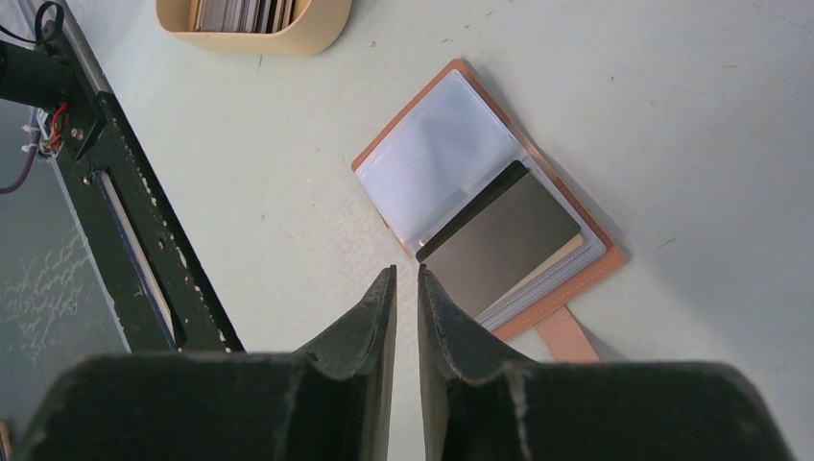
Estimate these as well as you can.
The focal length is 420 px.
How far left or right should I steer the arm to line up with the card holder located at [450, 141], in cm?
Right: 2.6 centimeters.

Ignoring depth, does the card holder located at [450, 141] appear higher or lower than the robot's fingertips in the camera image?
Higher.

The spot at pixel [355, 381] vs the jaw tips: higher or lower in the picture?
Lower.

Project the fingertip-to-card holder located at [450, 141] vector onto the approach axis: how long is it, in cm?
~12.2 centimeters.

